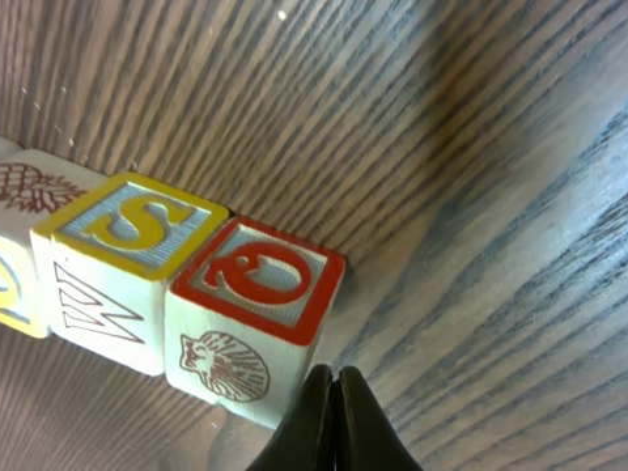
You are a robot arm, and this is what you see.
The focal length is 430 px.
To grasp the small cube near x=251, y=293, the gripper must open about 0.030 meters.
